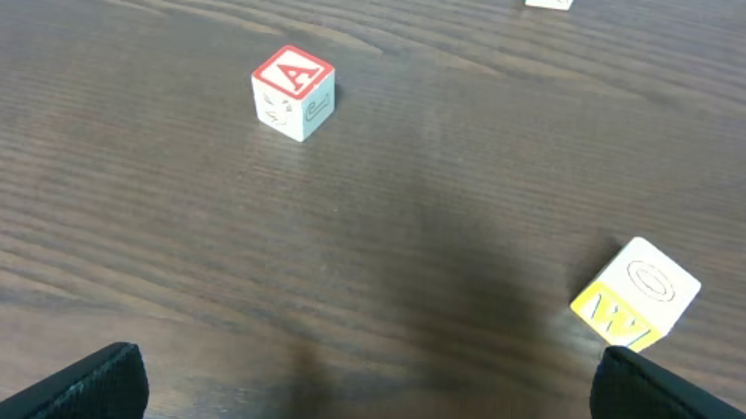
**Question:** does the yellow-sided block fall within 8.6 inches of gripper tips
Yes or no?
**Answer:** Yes.

